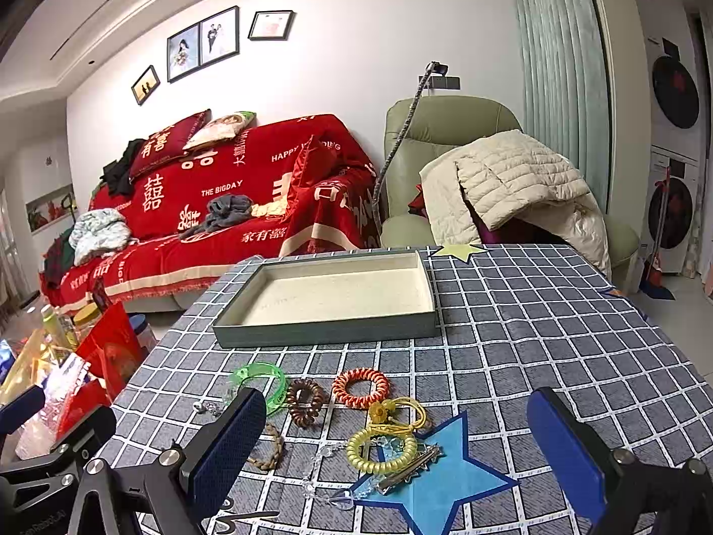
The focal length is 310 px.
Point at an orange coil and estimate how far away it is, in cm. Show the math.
Pixel: (360, 373)
Opposite edges: (337, 400), (383, 374)
Apparent size = √((383 - 337)² + (400 - 374)²) = 53 px
True size ≈ 5.3 cm
Distance = focal length · true size / apparent size = 310 · 5.3 / 53 = 31.0 cm
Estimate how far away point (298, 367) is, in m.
0.339
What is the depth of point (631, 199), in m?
1.122
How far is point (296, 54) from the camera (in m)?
1.467
